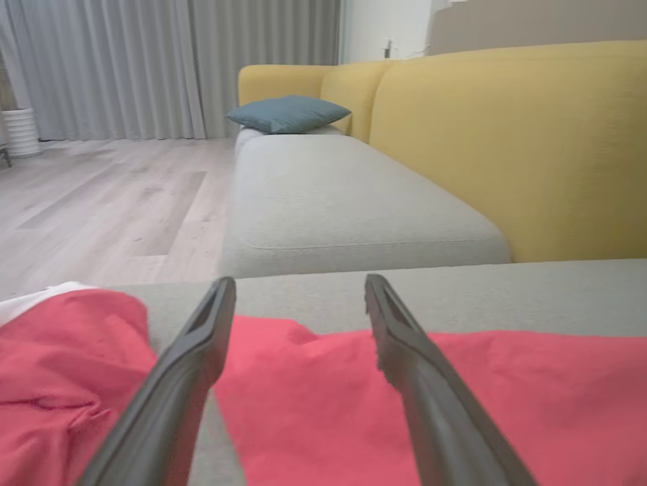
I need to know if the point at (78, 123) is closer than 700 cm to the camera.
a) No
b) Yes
b) Yes

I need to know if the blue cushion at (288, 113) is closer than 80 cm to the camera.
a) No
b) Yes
a) No

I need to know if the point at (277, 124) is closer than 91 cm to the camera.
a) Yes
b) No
b) No

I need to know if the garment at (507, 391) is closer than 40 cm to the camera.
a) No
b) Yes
b) Yes

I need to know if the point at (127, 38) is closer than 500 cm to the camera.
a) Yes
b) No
a) Yes

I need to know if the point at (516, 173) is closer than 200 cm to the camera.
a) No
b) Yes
b) Yes

